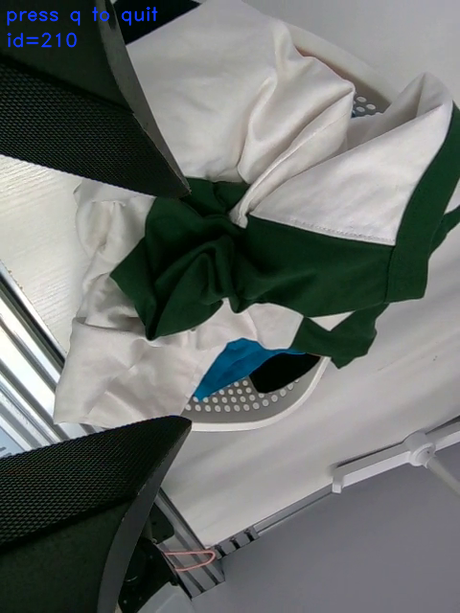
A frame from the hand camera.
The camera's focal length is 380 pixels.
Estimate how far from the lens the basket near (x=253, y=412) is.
42 cm
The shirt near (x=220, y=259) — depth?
25 cm
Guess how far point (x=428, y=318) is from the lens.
55 cm
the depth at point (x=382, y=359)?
56 cm
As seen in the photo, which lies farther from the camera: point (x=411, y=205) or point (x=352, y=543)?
Point (x=352, y=543)
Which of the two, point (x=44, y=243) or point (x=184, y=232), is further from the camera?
Point (x=44, y=243)
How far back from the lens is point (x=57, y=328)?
39 cm
